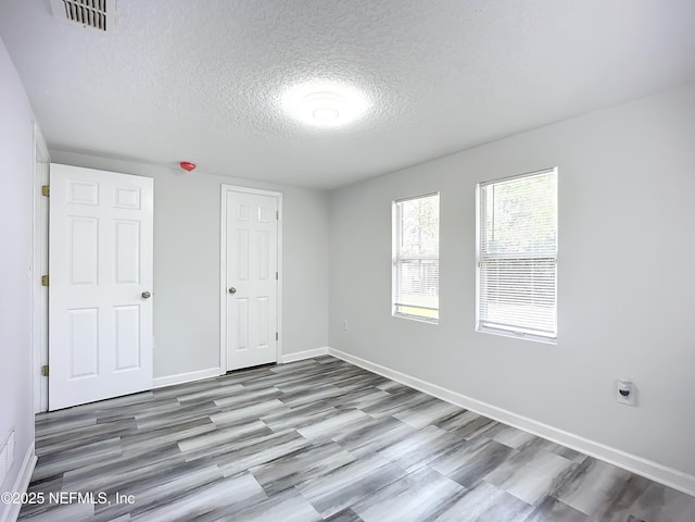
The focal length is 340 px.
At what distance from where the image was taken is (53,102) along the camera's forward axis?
7.13ft

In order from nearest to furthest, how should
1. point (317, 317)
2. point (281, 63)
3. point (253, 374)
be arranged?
1. point (281, 63)
2. point (253, 374)
3. point (317, 317)

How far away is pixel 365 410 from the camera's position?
9.91 ft

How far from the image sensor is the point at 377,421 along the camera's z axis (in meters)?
2.81

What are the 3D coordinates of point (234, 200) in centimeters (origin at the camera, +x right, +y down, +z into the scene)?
(-137, -73, 407)

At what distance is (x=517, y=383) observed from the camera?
2.70m

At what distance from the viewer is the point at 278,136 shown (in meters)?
2.77

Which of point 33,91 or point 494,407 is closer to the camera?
point 33,91

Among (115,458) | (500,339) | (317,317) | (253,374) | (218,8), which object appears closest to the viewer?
(218,8)

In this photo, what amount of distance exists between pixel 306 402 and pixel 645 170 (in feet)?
10.2

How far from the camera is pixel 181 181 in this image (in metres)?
3.73

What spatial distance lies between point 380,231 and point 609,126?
7.54 feet

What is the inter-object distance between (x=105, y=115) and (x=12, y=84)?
0.63 meters

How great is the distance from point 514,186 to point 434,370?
6.10 ft

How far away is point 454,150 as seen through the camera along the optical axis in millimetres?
3094

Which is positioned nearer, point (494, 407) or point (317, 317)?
point (494, 407)

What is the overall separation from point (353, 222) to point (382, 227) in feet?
1.84

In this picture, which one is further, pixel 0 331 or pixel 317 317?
pixel 317 317

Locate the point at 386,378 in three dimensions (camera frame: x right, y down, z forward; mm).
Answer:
(438, 1338, 3842)

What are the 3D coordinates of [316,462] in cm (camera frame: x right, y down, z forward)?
(-20, 133, 223)

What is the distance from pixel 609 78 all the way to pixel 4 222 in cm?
325

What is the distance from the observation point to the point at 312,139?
2.84 metres

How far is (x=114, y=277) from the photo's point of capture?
10.8 feet
